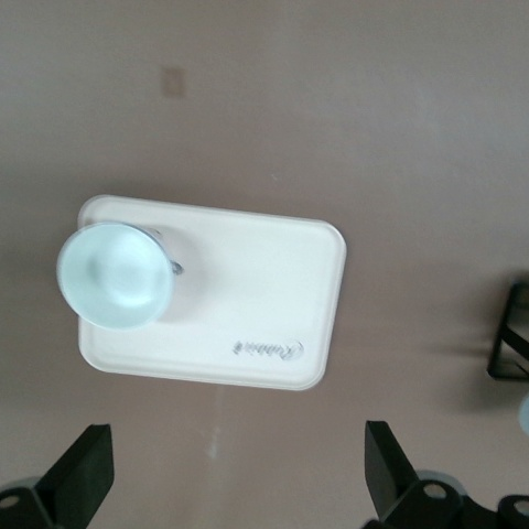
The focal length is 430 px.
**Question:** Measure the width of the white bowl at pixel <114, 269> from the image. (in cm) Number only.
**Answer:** 12.1

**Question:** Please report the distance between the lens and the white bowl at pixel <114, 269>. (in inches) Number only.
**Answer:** 19.3

